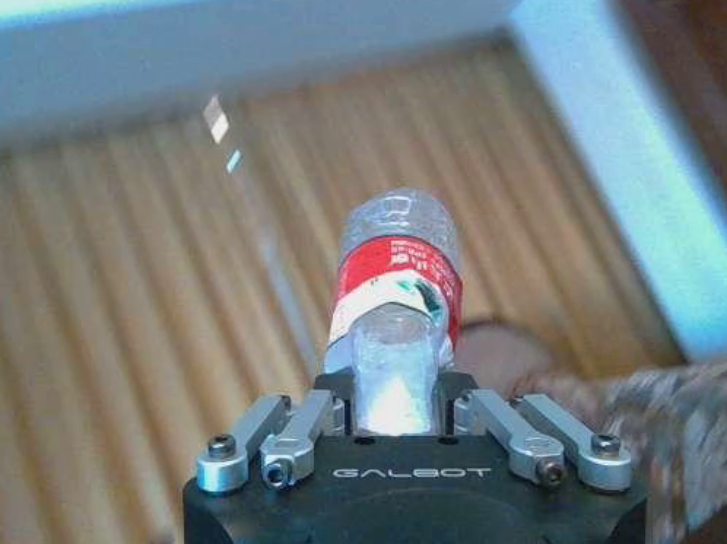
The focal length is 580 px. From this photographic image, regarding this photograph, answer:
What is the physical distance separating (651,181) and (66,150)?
2.30m

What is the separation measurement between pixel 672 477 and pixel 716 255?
1.16 meters

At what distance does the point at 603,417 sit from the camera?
160.6 cm

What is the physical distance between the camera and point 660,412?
1.43 metres

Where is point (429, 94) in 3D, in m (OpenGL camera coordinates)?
(0.335, 0.901, -2.878)

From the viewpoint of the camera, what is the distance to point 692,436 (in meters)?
1.26

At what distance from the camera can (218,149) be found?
2407 millimetres

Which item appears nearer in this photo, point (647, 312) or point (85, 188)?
point (85, 188)

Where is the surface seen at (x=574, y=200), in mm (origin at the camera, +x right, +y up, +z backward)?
(1104, 375, -2991)

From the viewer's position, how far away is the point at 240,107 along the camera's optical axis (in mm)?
2504

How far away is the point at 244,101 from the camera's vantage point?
2.52m

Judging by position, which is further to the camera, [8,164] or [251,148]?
[251,148]

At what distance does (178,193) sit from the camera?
7.540 ft

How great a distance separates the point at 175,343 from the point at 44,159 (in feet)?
2.84

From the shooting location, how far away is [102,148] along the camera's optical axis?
7.376 feet

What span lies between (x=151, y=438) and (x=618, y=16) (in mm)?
2302

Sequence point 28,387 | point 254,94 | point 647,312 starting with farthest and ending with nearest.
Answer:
point 647,312 > point 254,94 > point 28,387
